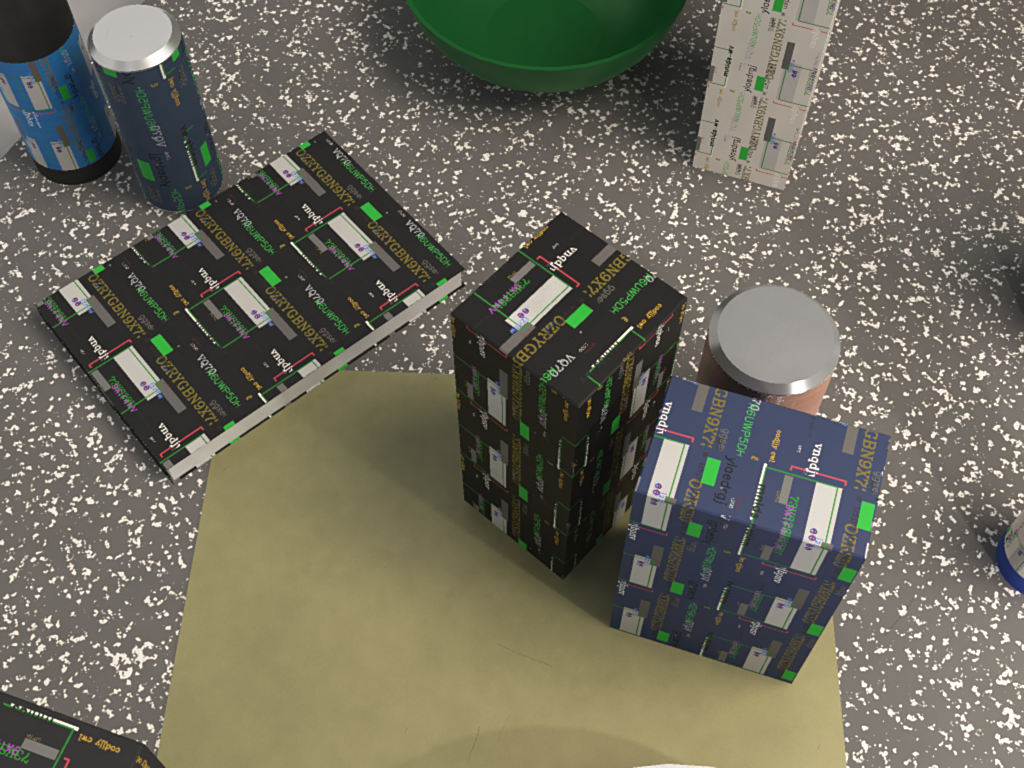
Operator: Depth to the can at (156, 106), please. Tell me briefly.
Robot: Approximately 747 millimeters.
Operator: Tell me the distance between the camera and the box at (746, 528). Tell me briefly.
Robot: Looks like 541 millimeters.
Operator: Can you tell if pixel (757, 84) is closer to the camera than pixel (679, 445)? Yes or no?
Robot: no
